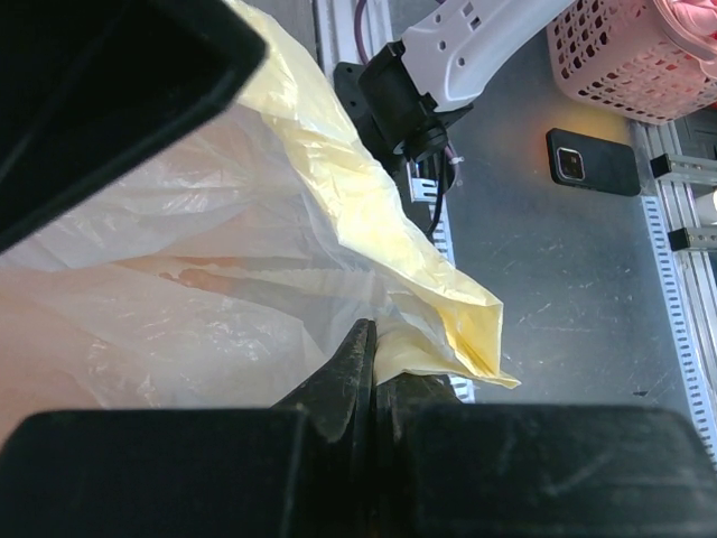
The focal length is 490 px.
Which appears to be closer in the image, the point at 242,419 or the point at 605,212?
the point at 242,419

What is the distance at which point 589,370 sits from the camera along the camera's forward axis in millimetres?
564

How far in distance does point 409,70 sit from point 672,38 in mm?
346

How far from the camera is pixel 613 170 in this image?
655 millimetres

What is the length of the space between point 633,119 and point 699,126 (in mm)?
2165

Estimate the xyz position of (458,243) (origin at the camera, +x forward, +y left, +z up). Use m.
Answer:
(0.534, -0.112, 0.028)

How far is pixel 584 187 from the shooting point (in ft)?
2.062

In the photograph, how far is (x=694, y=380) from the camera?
0.634m

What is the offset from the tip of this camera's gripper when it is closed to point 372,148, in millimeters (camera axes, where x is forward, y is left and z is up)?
(310, -9, 133)

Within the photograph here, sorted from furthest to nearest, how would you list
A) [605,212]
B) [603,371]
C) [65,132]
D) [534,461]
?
[605,212] > [603,371] > [65,132] > [534,461]

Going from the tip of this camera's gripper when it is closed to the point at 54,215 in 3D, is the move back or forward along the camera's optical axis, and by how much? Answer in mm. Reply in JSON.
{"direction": "back", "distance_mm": 85}

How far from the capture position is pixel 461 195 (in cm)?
55.1

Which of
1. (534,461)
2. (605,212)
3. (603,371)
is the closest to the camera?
(534,461)

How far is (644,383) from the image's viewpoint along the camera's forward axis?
0.594 m

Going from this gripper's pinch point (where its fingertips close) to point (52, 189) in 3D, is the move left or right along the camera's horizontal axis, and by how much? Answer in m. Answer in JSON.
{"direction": "left", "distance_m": 0.043}

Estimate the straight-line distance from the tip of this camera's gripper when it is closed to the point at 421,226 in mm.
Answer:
380

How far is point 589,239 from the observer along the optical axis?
613 millimetres

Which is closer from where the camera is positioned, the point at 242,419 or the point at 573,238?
the point at 242,419

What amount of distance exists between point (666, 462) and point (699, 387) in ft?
2.517

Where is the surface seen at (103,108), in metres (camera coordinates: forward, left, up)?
(0.057, 0.029, 0.019)

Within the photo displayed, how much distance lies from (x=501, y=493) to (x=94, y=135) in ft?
0.189

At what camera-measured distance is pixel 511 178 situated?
58.5cm

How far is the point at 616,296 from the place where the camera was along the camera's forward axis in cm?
60.9

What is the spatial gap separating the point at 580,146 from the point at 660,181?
0.550 feet

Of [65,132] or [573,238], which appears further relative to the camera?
[573,238]

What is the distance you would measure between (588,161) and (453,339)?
0.624 meters

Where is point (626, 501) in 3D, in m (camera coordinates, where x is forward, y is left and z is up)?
(0.029, -0.017, -0.014)
